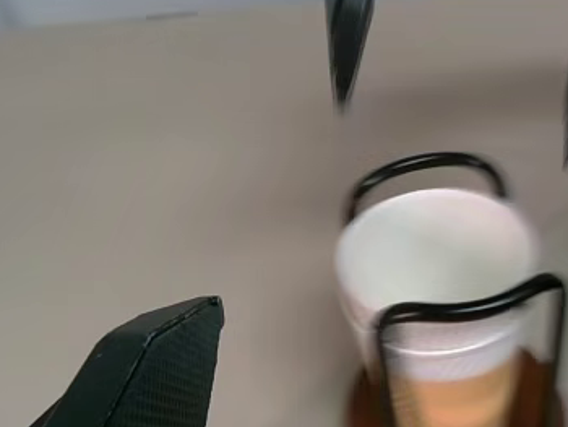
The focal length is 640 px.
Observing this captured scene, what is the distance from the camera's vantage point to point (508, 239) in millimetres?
232

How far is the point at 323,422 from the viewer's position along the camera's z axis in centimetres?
30.5

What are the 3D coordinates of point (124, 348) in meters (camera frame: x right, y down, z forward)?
(-0.019, 0.016, 0.078)

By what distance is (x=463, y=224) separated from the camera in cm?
24.5

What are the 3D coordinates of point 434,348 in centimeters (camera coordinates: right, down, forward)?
(5.2, 4.7, 21.7)

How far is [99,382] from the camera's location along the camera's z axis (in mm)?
72

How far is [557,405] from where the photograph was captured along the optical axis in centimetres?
28.1

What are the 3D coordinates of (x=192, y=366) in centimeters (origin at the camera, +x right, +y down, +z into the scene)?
(-1.3, 2.1, 9.0)

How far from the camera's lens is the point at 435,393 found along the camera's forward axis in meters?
0.236

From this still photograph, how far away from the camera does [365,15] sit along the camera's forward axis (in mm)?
203

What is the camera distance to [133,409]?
71 mm

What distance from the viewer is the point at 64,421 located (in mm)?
67
